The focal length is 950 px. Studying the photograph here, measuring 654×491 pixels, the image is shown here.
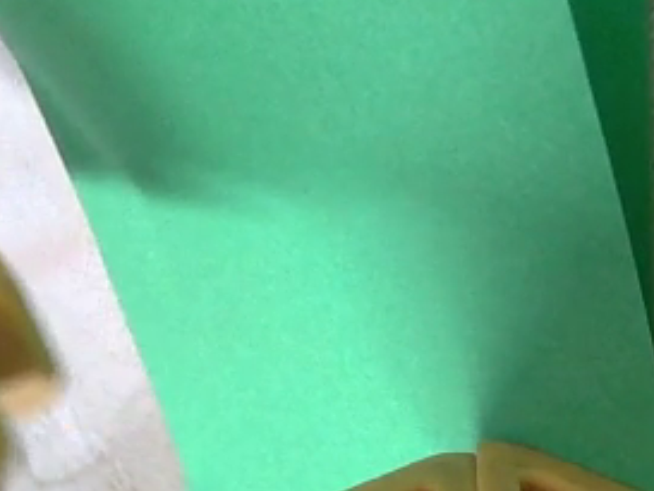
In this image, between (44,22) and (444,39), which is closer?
(444,39)

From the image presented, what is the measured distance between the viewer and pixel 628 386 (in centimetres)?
7.2

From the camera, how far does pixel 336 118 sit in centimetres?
8.4

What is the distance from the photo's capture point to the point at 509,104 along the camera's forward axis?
6.7cm

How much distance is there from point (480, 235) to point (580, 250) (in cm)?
1.0

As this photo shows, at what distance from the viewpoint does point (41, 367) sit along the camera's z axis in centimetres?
10.4

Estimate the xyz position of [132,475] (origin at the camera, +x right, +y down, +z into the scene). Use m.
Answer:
(-0.040, 0.048, 0.214)

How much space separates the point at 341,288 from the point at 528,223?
0.100 ft

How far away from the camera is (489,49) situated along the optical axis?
66 mm

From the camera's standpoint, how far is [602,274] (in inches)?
2.70

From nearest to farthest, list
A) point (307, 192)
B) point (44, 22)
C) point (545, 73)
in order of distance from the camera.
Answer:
1. point (545, 73)
2. point (307, 192)
3. point (44, 22)

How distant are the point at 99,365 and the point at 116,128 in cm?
8.7

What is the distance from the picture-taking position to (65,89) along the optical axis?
0.410ft

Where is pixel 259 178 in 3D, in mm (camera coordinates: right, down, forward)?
(-7, -7, 100)

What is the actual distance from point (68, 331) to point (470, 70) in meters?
0.155

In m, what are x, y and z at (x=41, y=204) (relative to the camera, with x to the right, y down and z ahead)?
(-0.051, -0.008, 0.182)

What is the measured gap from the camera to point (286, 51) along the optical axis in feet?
0.277

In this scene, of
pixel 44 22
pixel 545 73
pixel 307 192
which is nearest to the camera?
pixel 545 73

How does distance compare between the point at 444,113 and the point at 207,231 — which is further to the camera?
the point at 207,231

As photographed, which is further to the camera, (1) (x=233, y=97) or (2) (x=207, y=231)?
(2) (x=207, y=231)

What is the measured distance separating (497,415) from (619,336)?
0.067 feet

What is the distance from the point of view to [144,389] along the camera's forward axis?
17.9 centimetres
